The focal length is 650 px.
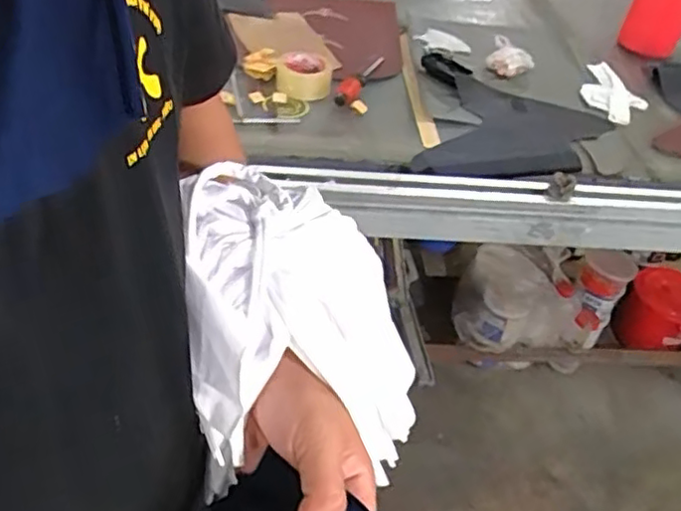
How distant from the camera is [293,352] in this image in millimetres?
380

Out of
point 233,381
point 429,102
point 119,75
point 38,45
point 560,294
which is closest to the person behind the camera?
point 38,45

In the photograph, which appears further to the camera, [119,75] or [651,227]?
[651,227]

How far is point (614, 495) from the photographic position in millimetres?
1579

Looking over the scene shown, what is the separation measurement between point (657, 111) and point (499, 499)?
3.164 ft

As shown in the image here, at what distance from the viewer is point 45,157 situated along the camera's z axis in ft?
0.714

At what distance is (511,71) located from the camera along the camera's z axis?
4.297 feet

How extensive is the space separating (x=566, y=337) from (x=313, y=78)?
39.86 inches

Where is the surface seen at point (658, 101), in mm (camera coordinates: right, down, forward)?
(677, -327, 1395)

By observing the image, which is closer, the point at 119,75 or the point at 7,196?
the point at 7,196

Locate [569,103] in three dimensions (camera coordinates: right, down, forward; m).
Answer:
(0.458, -0.304, 1.311)

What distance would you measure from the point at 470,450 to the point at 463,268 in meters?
0.473

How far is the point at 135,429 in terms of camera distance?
1.056ft

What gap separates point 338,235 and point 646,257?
1.711 meters

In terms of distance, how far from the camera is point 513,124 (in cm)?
117.7

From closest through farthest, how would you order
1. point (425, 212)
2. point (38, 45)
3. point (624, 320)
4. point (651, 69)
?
point (38, 45), point (425, 212), point (651, 69), point (624, 320)

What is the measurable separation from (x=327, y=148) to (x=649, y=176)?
0.545 metres

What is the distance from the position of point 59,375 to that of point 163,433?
0.306ft

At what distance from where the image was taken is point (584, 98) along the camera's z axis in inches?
51.95

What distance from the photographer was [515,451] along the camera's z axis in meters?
1.664

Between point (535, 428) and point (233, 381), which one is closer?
point (233, 381)

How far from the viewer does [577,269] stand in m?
1.750

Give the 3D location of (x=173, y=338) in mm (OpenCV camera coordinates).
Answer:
(-86, 43, 338)
